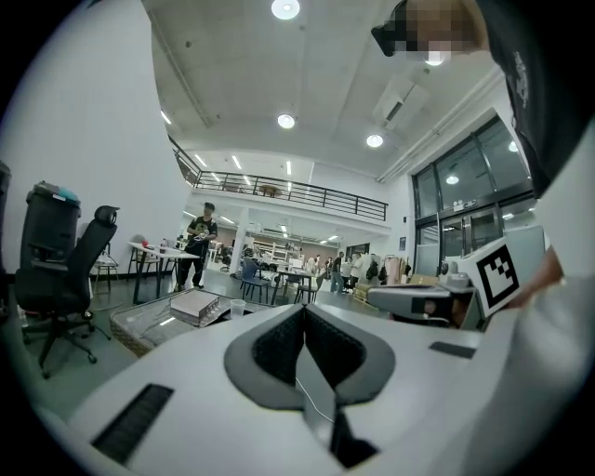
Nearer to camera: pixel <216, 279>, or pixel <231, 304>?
pixel <231, 304>

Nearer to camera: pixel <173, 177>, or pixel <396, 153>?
pixel <173, 177>

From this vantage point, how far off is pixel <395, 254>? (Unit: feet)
14.4

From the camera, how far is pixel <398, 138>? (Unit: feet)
12.4

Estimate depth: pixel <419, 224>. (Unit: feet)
12.6

